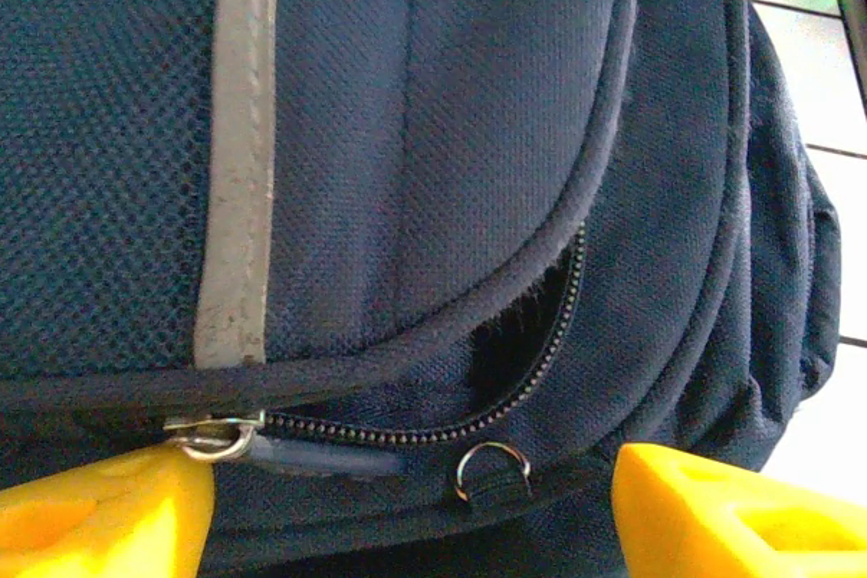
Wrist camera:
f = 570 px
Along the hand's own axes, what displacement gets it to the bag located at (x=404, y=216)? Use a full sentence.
In the gripper frame, the offset from the fingertips to the bag located at (x=404, y=216) is 0.1 cm to the left, 4.0 cm up and 1.2 cm forward.
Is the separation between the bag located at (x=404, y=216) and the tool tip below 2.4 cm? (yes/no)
No
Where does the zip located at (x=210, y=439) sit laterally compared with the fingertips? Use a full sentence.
For the fingers to line up with the zip located at (x=210, y=439), the hand should shift 2.9 cm to the left.
